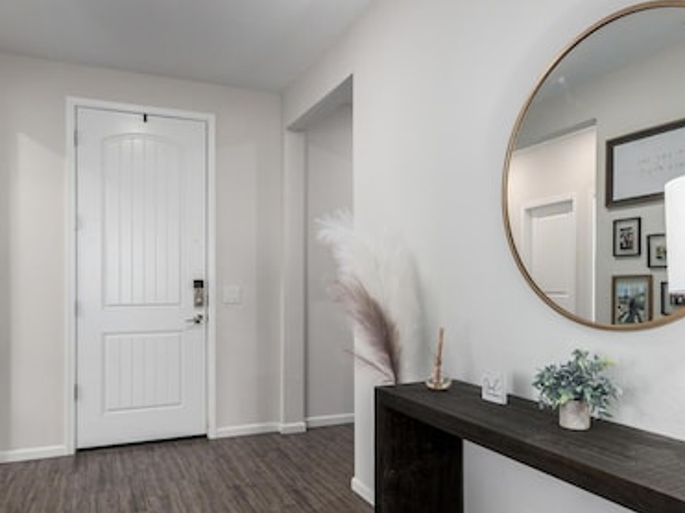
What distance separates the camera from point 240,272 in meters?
4.23

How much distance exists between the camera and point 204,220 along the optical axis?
415 cm

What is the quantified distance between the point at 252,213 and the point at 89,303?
1344 millimetres

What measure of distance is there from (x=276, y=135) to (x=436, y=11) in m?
2.21

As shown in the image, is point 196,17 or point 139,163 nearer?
point 196,17

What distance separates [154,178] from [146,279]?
0.74 m

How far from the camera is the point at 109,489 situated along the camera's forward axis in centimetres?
303

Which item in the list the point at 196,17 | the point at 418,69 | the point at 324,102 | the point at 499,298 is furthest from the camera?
the point at 324,102

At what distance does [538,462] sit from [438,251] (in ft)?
3.76

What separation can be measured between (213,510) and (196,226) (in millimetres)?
2103

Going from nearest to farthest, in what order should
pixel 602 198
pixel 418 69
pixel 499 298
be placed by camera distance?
pixel 602 198 < pixel 499 298 < pixel 418 69

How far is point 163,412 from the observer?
3.95m

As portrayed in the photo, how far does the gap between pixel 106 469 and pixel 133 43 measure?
2678mm

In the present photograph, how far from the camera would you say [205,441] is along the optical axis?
3.98 metres

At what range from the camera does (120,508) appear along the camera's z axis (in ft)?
9.11

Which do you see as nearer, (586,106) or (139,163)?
(586,106)

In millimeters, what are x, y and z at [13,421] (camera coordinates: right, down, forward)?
(-2157, 1089, 3517)

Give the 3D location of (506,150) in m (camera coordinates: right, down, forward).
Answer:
(0.58, -0.37, 1.97)

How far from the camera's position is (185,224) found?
4083 mm

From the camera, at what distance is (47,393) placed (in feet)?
11.9

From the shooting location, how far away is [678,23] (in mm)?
1419

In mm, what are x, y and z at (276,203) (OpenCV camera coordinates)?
(-529, -406, 4368)
